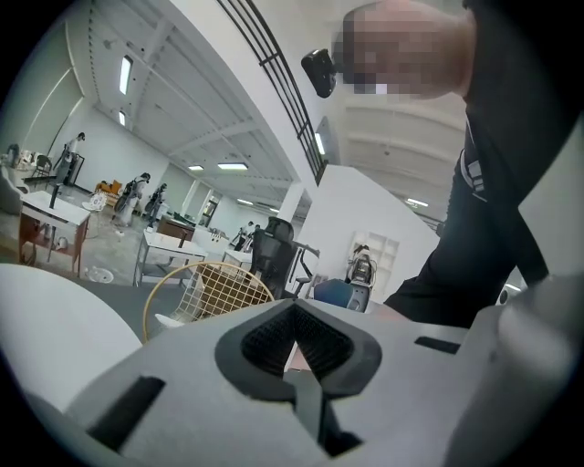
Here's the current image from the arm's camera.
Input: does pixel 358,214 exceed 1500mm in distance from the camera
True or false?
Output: True
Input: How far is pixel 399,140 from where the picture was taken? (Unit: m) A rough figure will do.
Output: Roughly 3.75m
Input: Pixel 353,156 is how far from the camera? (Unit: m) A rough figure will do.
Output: Roughly 5.54m
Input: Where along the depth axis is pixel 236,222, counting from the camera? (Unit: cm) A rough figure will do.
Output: Roughly 650cm
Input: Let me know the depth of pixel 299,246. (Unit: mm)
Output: Roughly 2164mm
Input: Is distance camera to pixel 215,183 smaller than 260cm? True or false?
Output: False
